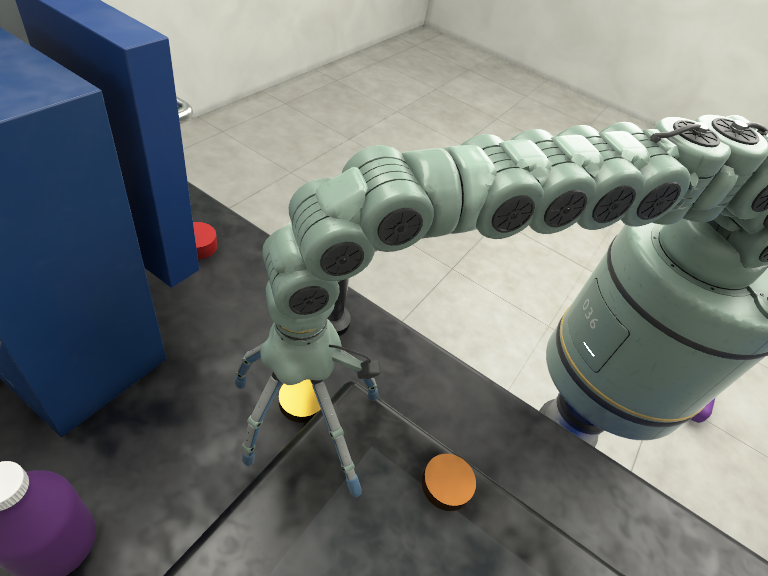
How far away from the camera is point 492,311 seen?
2.249 m

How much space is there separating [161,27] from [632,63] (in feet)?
10.249

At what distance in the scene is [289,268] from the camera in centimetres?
48.3

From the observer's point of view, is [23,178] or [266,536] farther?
[266,536]

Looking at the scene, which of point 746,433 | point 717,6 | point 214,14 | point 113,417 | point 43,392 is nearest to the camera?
point 43,392

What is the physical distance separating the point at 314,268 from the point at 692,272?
1.917 feet

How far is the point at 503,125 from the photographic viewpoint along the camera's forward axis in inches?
134.94

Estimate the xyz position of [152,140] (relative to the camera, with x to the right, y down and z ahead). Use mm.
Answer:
(-250, -159, 553)

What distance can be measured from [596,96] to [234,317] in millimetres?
3907

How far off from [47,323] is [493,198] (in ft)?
1.632

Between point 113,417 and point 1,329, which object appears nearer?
point 1,329

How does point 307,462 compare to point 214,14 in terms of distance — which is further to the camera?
point 214,14

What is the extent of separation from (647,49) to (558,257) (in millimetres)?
2052

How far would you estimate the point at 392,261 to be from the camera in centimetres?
235.6

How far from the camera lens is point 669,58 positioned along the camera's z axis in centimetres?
353.5

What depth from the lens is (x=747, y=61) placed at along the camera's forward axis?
3.302m

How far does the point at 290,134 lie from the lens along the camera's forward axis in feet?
9.585

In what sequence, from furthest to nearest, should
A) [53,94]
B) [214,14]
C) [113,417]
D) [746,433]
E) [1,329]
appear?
[214,14]
[746,433]
[113,417]
[1,329]
[53,94]

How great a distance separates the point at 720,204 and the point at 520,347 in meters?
1.570

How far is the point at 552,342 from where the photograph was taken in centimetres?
103.0

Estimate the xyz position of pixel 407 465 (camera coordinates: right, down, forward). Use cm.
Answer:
(3.2, 24.5, 70.7)

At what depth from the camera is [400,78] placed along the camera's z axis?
143.38 inches

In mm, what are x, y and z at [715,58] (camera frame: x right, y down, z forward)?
(2191, -1517, 3389)
